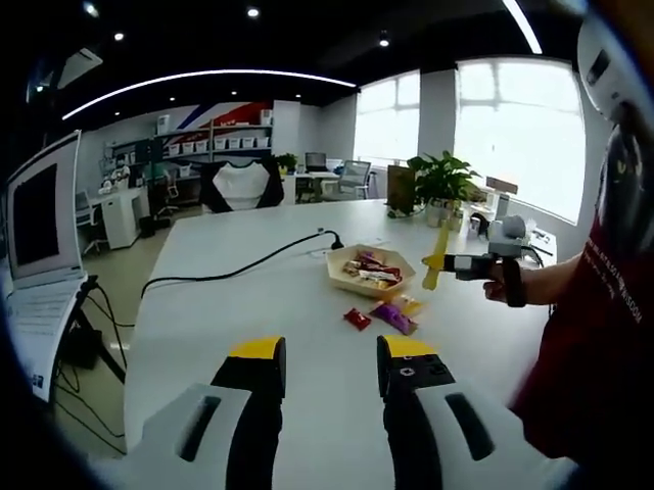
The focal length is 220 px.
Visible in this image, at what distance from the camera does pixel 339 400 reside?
20.8cm

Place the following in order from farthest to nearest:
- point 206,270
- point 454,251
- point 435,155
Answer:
point 435,155
point 454,251
point 206,270

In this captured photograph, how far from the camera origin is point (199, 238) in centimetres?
64.3

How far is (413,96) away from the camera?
2558 mm

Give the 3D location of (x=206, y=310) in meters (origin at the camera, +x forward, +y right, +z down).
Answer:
(0.331, -0.232, 0.126)

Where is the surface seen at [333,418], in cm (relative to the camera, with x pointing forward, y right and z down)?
(18.5, 0.0, 20.1)

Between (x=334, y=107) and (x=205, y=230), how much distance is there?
483.4 cm

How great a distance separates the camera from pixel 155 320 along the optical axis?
0.903 ft

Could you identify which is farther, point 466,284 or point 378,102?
point 378,102

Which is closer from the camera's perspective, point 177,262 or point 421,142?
point 177,262

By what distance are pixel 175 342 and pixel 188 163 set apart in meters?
4.838

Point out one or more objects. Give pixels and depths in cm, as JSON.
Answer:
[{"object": "white table", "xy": [225, 306], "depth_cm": 35.3}]

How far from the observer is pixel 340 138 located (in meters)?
4.381

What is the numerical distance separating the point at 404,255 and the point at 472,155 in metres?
2.305

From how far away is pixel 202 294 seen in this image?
14.68 inches

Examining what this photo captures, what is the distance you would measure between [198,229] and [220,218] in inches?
5.77

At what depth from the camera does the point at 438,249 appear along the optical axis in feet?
1.180

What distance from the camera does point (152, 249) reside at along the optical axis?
2044 mm
